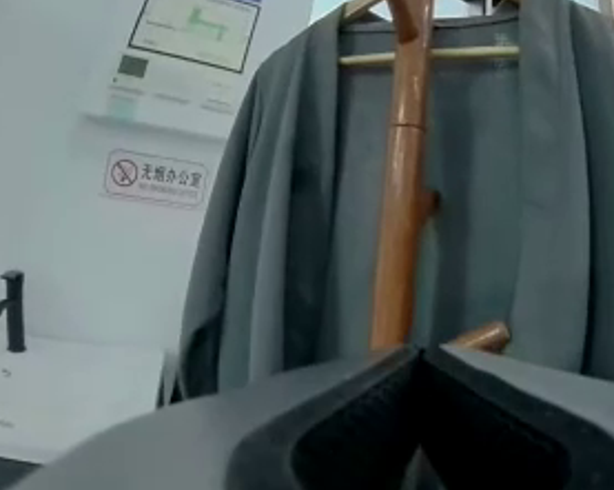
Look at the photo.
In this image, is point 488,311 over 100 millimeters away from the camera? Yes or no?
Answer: yes
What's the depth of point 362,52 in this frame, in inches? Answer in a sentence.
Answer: The z-distance from the camera to point 362,52 is 12.7 inches.
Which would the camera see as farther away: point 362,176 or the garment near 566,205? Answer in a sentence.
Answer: Out of point 362,176 and the garment near 566,205, the one further from the camera is point 362,176.
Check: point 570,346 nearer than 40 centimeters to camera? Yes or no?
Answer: yes
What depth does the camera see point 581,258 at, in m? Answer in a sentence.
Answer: Looking through the camera, point 581,258 is about 0.177 meters away.
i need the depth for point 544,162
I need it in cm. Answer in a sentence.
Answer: The distance between the lens and point 544,162 is 19.9 centimeters.
